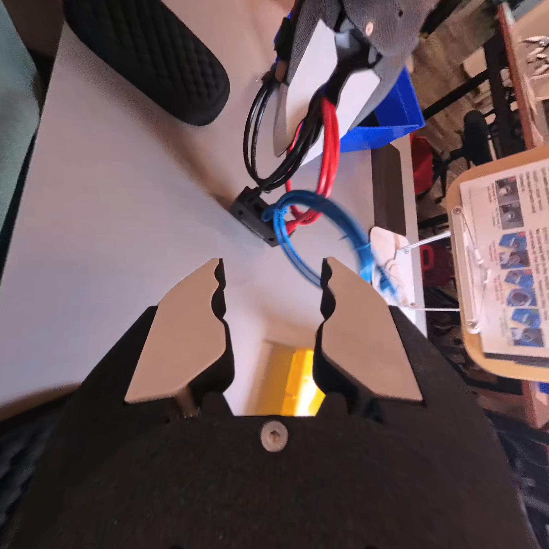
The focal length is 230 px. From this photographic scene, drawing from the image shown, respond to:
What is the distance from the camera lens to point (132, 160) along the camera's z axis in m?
0.28

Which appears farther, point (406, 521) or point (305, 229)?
point (305, 229)

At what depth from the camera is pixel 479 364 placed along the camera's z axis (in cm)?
36.8

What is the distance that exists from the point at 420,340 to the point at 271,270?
29.2 centimetres

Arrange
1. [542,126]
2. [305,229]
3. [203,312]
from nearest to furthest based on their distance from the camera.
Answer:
[203,312] < [305,229] < [542,126]

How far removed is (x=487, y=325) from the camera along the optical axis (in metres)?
0.36

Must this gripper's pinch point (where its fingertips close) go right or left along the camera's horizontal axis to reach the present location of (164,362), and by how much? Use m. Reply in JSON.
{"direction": "left", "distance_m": 0.033}

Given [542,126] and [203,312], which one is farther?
[542,126]

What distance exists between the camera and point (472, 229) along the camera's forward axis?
384 mm

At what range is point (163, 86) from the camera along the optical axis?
0.948 feet

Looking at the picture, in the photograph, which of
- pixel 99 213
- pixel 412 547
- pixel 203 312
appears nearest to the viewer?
pixel 412 547

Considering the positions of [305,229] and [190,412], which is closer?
[190,412]

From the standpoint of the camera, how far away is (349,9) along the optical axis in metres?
0.15

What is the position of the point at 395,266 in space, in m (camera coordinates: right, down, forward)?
(0.282, -0.018, 0.537)

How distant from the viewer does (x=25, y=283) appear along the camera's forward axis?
8.36 inches

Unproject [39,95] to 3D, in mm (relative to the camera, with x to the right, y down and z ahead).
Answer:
(-248, -190, 243)

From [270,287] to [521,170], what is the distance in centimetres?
42.5

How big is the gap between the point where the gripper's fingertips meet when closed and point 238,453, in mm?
108

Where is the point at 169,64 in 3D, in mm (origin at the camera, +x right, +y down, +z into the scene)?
(-135, -270, 296)

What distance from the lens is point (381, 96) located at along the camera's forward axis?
7.71 inches

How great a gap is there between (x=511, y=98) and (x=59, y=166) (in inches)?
92.84

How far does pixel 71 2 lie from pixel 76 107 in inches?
4.41

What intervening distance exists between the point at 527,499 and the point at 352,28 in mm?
839

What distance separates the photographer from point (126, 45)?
0.27 m

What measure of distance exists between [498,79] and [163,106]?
7.293 ft

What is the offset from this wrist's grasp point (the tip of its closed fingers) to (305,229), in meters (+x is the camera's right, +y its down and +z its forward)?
(0.057, -0.072, 0.269)

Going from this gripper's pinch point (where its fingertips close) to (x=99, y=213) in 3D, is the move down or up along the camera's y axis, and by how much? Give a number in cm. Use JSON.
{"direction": "up", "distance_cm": 5.8}
